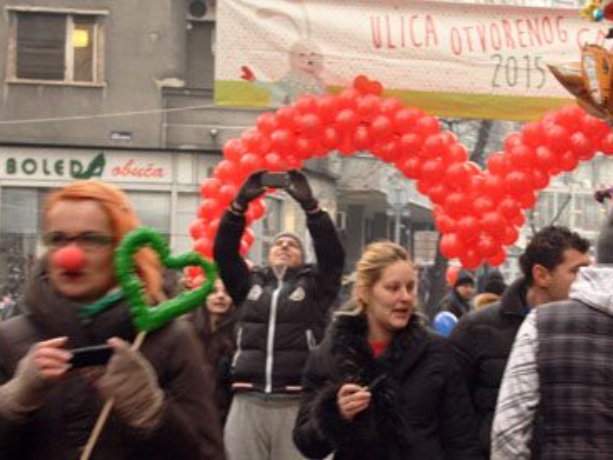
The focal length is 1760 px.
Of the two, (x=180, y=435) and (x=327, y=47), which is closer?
(x=180, y=435)

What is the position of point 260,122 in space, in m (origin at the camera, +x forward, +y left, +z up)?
(13.89, 0.36, 0.85)

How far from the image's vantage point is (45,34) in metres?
30.2

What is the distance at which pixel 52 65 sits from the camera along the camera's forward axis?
30206mm

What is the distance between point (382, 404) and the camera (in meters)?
6.25

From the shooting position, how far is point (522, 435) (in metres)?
5.38

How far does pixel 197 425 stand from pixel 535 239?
2965 mm

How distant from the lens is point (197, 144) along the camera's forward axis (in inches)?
1186

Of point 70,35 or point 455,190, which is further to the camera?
point 70,35

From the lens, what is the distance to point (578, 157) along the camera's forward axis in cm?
1359

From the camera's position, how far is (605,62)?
1004 centimetres

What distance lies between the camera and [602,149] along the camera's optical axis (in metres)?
13.5

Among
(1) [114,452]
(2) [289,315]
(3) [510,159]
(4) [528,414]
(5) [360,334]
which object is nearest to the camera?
(1) [114,452]

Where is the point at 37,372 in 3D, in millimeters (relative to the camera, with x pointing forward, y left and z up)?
(3849, 581, -308)

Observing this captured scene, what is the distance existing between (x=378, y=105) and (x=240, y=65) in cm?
125

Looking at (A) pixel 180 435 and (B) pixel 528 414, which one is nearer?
(A) pixel 180 435

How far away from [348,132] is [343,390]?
24.5ft

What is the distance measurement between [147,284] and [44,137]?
26.1m

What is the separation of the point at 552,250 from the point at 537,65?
24.8 feet

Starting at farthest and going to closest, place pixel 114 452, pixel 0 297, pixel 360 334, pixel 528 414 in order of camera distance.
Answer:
pixel 0 297 > pixel 360 334 > pixel 528 414 > pixel 114 452

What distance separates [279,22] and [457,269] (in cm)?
287

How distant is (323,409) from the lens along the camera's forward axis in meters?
6.26

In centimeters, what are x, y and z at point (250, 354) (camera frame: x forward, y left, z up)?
(857, 27, -60)
